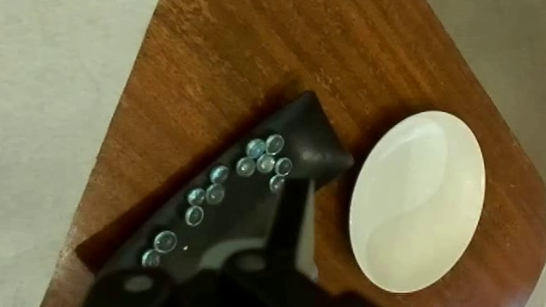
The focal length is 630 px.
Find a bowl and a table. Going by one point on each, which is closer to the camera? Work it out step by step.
Bowl: at (417, 203), depth ~ 77.5 cm
Table: at (286, 13), depth ~ 61.8 cm
Comparison: 61.8 < 77.5
Closer: table
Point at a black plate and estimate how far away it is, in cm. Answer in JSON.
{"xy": [245, 205], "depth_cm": 61.5}
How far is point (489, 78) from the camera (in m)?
2.012
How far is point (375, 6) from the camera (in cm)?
68.6
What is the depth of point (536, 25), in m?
2.122
